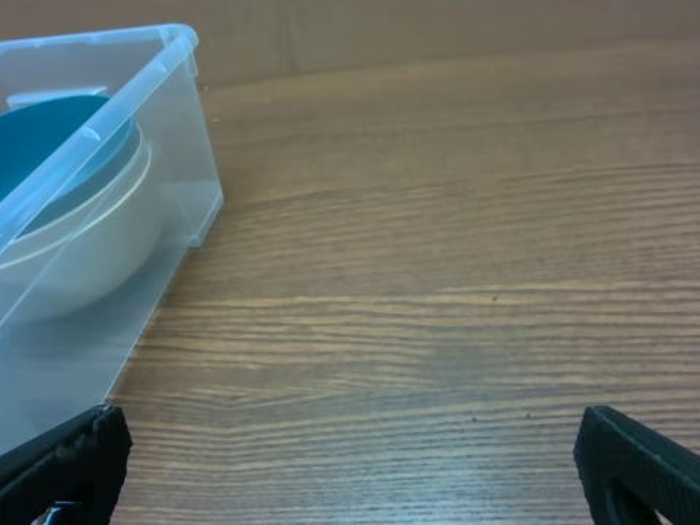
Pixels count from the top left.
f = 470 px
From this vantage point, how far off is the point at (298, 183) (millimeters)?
The depth is 414 mm.
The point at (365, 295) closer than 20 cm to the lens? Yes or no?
no
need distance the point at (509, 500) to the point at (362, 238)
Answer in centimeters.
It comes to 19.7 cm.
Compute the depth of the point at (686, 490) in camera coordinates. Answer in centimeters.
The point at (686, 490) sits about 6.6 cm away.
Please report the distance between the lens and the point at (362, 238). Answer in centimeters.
35.0 cm from the camera.
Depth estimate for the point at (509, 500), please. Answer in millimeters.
210 mm from the camera.
